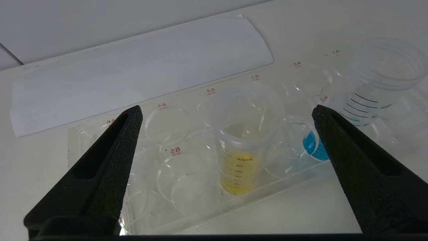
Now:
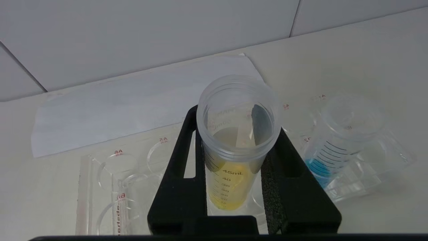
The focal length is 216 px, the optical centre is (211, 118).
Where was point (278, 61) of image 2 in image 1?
[279, 22]
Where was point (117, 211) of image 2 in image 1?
hidden
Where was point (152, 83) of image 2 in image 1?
[143, 50]
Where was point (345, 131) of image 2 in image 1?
[381, 79]
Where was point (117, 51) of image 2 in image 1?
[99, 13]
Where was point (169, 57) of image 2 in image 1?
[159, 20]
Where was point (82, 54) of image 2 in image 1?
[59, 18]
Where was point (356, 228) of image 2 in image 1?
hidden
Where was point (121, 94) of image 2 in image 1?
[109, 63]
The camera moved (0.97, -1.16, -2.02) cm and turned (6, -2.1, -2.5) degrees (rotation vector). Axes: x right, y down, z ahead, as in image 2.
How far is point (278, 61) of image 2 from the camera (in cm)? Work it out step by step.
In image 1: (279, 22)
Lens distortion: small
With the camera's turn undone = (279, 22) rotated by (-6, 2.1, 2.5) degrees = (289, 50)
Shift in x = 289 - 278 = 11 px
Pixels from centre = 289 - 211 = 78 px
Depth = (focal length * move right - pixels from centre * move ahead) / shift = (216 * 0.97 - 78 * (-2.02)) / 11 = (209.52 - (-157.56)) / 11 = 367.08 / 11 = 33.4 cm
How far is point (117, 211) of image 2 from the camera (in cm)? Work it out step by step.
In image 1: hidden, so can't triangulate
Estimated depth: about 21.2 cm
